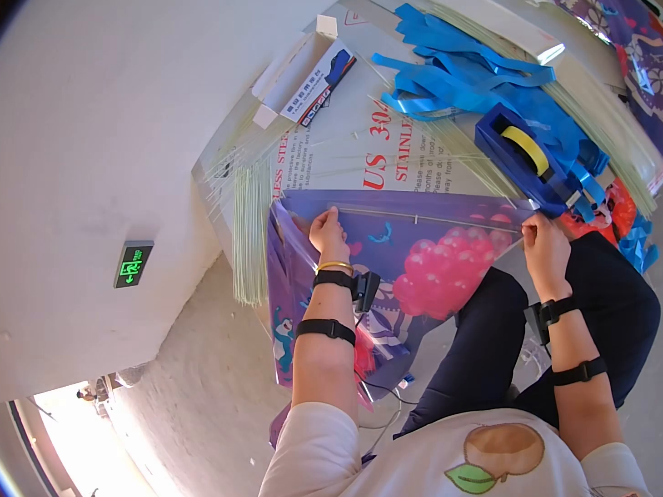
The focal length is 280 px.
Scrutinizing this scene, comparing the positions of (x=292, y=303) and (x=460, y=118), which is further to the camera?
(x=292, y=303)

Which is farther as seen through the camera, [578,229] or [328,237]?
[578,229]

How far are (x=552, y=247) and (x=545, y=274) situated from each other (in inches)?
1.71

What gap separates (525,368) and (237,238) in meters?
1.072

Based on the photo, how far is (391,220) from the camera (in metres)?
0.537

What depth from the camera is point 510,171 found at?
391mm

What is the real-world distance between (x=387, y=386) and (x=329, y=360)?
290 millimetres

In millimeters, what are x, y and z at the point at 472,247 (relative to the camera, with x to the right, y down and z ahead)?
(254, -2, 463)

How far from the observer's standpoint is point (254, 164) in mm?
710

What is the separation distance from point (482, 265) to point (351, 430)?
363mm

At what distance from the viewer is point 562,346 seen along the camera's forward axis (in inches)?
10.54

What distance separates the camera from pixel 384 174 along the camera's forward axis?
0.542 metres

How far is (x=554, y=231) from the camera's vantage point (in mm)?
322

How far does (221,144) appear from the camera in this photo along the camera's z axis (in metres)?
0.811

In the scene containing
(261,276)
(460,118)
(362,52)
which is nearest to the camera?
(460,118)

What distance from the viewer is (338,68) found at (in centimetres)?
54.2

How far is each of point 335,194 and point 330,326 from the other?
1.011ft

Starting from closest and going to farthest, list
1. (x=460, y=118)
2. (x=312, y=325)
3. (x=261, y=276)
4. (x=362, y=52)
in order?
1. (x=312, y=325)
2. (x=460, y=118)
3. (x=362, y=52)
4. (x=261, y=276)

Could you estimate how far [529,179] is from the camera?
0.354 metres

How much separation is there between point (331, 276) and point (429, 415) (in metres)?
0.324

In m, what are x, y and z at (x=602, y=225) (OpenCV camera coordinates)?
(0.821, -0.077, 0.555)

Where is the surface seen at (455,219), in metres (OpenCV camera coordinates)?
(0.226, -0.055, 0.477)

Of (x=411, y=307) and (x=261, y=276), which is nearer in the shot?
(x=411, y=307)
